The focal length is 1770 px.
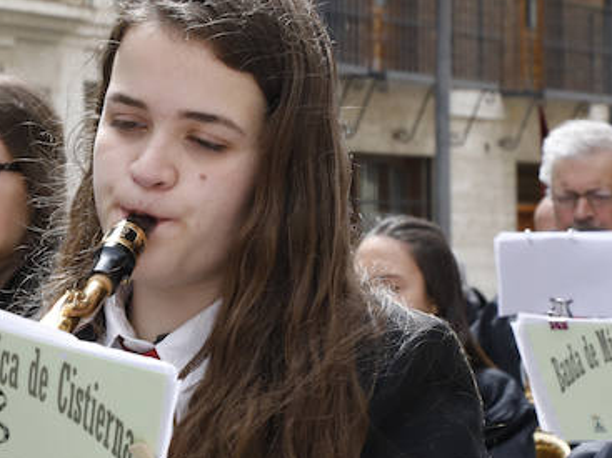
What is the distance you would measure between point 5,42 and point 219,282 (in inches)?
518

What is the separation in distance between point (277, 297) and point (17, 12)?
13.1 m

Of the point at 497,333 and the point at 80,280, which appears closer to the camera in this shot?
the point at 80,280

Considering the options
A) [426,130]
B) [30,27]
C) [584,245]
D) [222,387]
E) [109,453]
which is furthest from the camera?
[426,130]

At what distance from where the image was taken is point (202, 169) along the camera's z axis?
2.29 metres

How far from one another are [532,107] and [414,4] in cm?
262

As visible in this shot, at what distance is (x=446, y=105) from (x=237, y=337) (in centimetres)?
1192

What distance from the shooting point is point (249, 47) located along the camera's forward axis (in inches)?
92.0

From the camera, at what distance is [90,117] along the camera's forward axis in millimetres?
2748

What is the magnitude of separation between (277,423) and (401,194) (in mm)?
18366

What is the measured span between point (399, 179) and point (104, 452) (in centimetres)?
1879

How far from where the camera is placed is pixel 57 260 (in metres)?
2.65

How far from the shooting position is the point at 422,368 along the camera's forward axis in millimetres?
2303

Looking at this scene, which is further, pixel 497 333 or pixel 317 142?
pixel 497 333

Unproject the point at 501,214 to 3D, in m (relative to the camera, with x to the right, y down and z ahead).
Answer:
(2.36, -0.18, 21.58)

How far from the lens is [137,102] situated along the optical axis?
2.30m

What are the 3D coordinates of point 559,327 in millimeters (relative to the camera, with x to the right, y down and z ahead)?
(467, 182, 3294)

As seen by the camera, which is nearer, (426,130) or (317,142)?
(317,142)

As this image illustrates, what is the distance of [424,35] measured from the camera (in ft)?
65.6

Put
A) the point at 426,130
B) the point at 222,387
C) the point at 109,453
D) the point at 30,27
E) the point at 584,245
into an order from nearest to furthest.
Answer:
the point at 109,453 < the point at 222,387 < the point at 584,245 < the point at 30,27 < the point at 426,130

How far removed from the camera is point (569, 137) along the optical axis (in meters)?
6.51

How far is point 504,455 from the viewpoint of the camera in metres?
4.51

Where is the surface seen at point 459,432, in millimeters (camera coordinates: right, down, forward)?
(198, 263, 2298)
